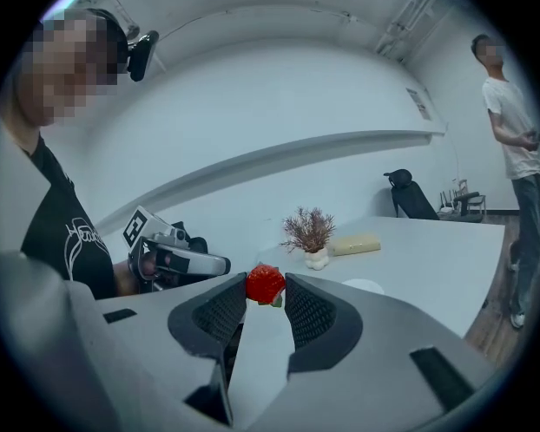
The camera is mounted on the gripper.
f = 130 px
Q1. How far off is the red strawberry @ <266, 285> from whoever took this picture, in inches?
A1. Around 4.2 in

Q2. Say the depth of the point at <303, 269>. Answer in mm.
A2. Around 567 mm

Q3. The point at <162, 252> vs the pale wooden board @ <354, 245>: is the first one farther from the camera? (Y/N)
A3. N

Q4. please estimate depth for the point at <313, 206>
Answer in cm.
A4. Around 100.8 cm

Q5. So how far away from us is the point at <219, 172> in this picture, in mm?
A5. Around 976 mm

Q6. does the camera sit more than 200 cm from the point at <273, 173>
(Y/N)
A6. N

